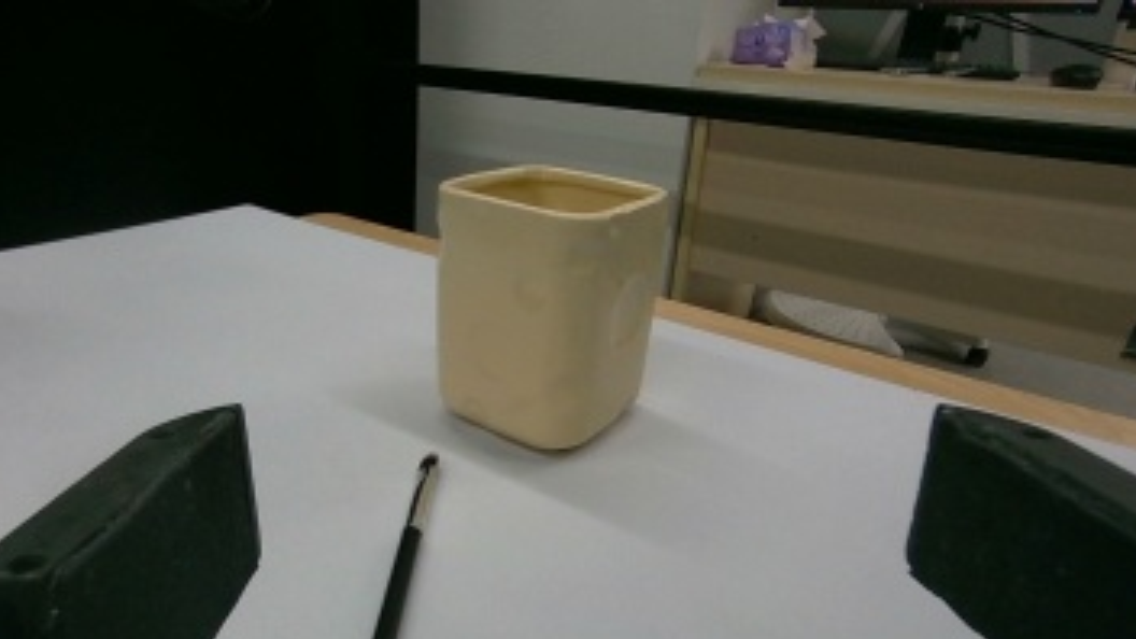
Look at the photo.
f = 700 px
The physical width of the cup comes out to 4 inches.
